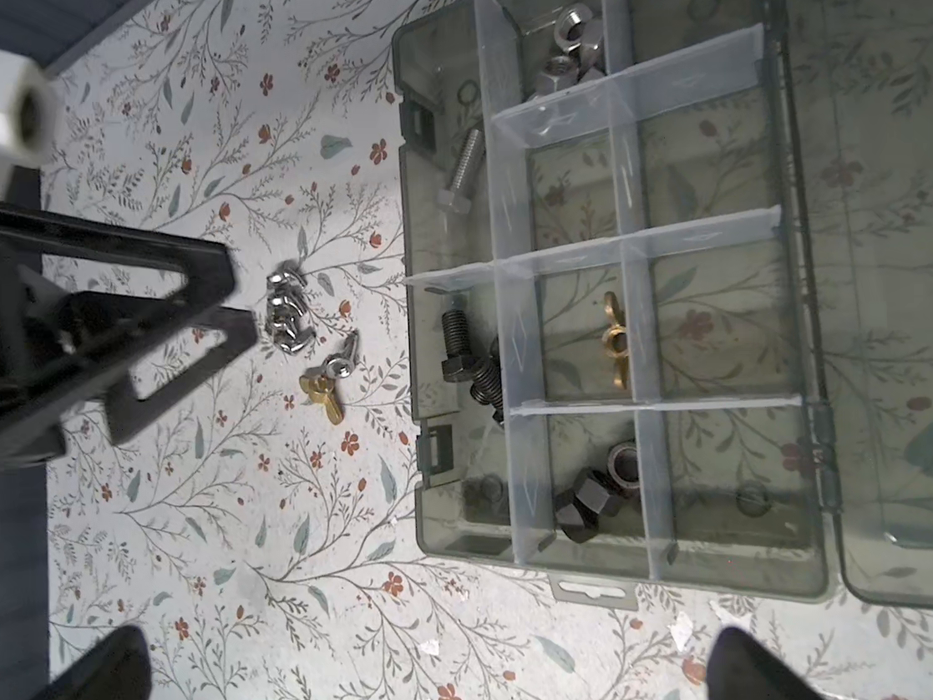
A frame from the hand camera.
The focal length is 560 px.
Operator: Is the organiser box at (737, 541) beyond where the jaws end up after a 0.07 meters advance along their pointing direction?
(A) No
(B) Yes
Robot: (B) Yes
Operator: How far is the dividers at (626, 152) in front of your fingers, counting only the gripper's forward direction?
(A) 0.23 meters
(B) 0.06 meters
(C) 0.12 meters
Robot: (A) 0.23 meters
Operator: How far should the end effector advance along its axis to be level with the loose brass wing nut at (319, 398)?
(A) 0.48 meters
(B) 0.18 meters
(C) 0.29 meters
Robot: (C) 0.29 meters
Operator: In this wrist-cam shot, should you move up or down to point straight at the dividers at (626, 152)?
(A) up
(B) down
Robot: (A) up
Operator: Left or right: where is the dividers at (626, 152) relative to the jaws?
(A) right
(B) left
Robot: (A) right
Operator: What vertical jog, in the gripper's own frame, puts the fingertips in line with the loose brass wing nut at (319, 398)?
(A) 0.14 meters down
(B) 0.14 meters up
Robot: (A) 0.14 meters down
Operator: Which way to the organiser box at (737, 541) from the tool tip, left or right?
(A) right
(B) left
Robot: (A) right
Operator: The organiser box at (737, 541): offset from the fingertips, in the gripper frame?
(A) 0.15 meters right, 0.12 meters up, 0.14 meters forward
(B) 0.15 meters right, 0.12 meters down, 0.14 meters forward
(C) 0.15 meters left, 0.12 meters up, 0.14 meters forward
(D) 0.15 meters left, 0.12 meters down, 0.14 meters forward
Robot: (B) 0.15 meters right, 0.12 meters down, 0.14 meters forward
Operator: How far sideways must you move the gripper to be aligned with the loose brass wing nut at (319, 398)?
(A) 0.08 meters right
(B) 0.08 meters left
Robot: (B) 0.08 meters left
